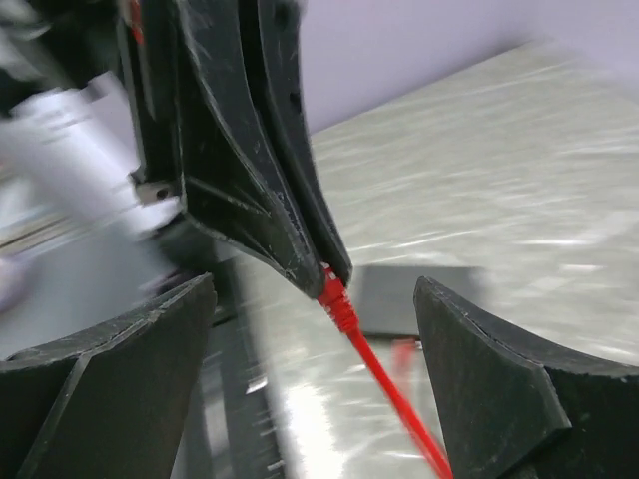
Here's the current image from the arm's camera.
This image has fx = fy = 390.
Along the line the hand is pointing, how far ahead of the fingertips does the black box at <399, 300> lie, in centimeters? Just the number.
18.1
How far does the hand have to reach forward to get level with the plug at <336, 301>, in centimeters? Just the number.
0.6
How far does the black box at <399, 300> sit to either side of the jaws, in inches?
right 3.8
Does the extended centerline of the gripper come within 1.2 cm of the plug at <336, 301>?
No.
